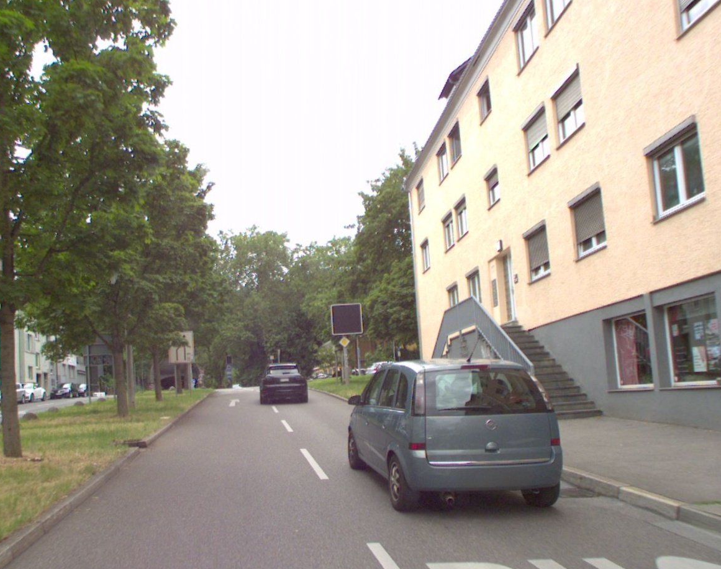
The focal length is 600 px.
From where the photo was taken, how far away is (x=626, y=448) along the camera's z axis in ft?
30.4

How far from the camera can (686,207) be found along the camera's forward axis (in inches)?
449

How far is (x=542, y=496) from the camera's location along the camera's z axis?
18.4ft

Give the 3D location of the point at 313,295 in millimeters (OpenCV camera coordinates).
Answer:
(-5823, 1309, 70069)

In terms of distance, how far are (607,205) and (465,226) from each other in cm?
951

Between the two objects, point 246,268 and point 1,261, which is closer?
point 1,261

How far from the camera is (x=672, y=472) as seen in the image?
24.8ft

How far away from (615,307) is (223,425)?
9311 millimetres

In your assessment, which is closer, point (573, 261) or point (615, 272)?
point (615, 272)

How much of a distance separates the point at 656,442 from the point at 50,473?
872cm

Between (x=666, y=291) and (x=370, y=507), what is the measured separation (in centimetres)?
799

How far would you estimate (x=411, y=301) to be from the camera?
31.3 metres

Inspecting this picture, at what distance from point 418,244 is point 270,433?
58.8ft

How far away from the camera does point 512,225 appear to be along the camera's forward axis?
61.6ft

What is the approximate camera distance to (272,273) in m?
73.1

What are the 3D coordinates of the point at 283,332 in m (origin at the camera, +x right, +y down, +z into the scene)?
(-9.42, 5.54, 69.84)

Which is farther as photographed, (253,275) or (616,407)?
(253,275)

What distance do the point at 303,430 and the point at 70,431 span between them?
5353mm

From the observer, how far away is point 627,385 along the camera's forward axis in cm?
1353

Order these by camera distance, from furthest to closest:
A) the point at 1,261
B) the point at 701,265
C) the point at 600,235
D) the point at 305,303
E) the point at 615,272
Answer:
the point at 305,303, the point at 600,235, the point at 615,272, the point at 701,265, the point at 1,261

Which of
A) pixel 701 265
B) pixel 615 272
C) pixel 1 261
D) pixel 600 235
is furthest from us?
pixel 600 235

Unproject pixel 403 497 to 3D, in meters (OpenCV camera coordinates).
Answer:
(0.38, 2.05, 5.82)

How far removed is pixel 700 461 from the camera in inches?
318
